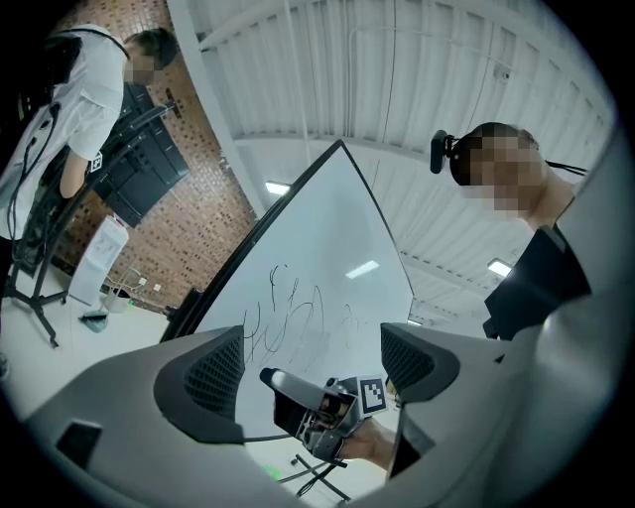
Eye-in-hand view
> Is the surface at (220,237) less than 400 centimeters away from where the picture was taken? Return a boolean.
True
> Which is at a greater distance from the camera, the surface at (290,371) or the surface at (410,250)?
The surface at (410,250), it's more distant.
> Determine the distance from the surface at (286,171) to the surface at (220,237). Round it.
Around 159 centimeters, point to point.
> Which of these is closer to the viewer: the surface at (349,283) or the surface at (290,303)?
I'd say the surface at (290,303).
